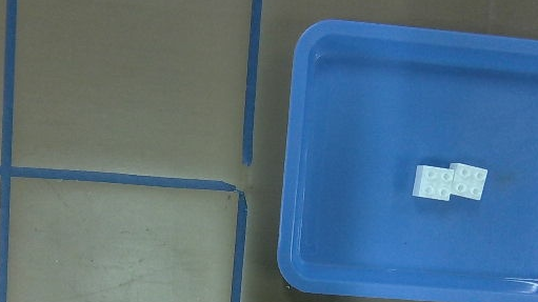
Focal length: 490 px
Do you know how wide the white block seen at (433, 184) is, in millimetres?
37 millimetres
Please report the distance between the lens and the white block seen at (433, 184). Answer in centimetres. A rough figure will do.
49 centimetres
